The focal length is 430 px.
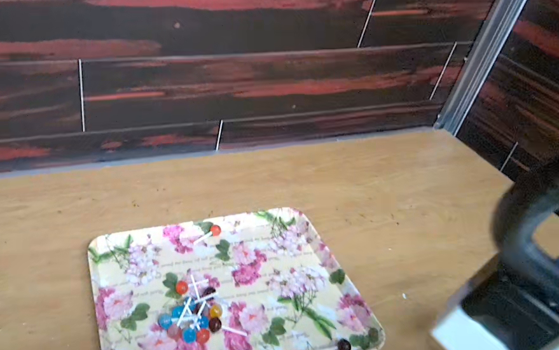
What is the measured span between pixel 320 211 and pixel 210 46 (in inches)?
10.69

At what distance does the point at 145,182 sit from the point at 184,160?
3.30 inches

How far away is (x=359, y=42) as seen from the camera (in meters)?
0.738

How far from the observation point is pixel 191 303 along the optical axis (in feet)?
1.496

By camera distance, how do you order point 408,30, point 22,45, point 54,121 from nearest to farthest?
point 22,45
point 54,121
point 408,30

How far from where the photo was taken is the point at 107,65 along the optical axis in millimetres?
540

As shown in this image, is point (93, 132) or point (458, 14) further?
point (458, 14)

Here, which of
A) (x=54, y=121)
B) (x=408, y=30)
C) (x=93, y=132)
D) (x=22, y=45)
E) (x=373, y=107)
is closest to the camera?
(x=22, y=45)

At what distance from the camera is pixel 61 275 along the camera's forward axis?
44.3cm

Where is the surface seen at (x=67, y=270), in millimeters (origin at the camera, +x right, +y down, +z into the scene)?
(-243, 103, 450)

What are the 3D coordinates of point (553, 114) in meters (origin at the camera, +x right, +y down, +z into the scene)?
(0.431, -0.094, 0.815)

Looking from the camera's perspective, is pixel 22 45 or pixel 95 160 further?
pixel 95 160

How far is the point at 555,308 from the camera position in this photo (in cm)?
21.4

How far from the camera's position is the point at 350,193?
2.282 feet

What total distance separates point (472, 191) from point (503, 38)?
0.905 ft

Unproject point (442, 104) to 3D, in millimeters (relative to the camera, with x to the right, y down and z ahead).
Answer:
(304, -131, 931)

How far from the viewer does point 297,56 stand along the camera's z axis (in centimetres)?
69.1

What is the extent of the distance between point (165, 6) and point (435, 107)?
593mm

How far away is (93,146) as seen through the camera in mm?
596

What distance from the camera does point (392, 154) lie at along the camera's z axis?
809 mm

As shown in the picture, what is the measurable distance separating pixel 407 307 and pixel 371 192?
200 millimetres

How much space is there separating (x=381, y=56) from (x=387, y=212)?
25.9 cm

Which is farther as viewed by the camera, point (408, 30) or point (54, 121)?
point (408, 30)
